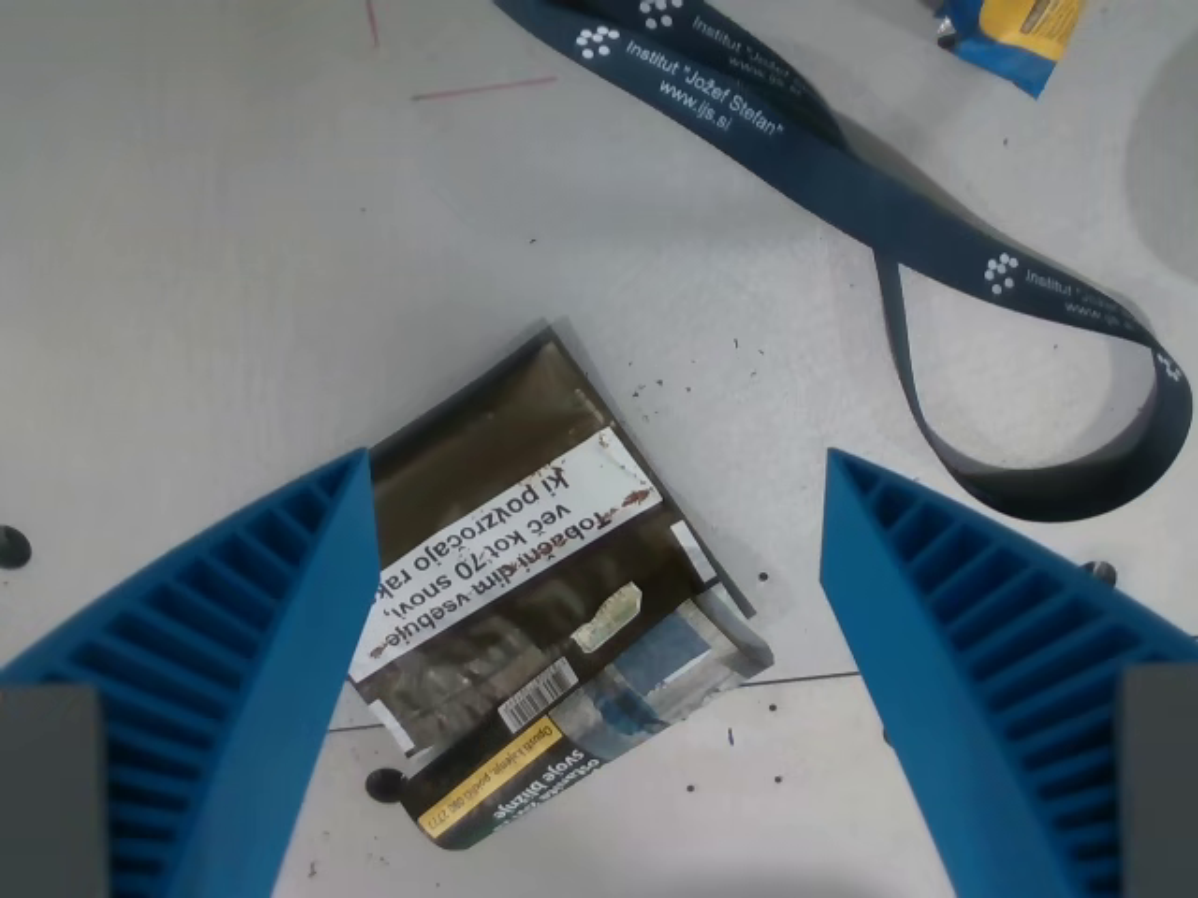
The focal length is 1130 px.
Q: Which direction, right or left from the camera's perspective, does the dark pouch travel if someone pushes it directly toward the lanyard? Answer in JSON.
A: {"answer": "right"}
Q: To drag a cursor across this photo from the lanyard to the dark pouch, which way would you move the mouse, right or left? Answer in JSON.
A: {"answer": "left"}
